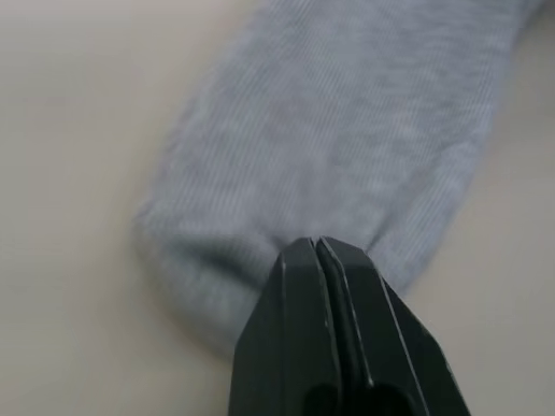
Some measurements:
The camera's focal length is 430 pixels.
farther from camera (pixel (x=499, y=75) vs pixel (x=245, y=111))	Pixel (x=499, y=75)
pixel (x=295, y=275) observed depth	2.9 inches
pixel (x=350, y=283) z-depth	2.7 inches
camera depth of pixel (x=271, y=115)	3.9 inches
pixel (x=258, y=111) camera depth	3.9 inches
